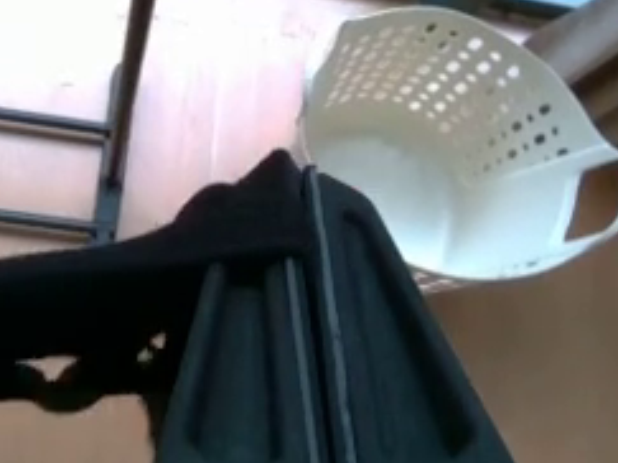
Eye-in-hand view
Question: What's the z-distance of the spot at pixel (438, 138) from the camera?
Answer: The spot at pixel (438, 138) sits about 56.4 in away.

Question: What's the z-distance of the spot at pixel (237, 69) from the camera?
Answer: The spot at pixel (237, 69) sits about 56.3 in away.

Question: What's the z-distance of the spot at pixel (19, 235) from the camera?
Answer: The spot at pixel (19, 235) sits about 49.2 in away.

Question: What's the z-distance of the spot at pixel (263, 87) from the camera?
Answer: The spot at pixel (263, 87) sits about 56.4 in away.

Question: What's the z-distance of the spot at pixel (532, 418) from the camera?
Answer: The spot at pixel (532, 418) sits about 56.3 in away.

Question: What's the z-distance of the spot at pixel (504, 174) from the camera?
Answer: The spot at pixel (504, 174) sits about 52.8 in away.

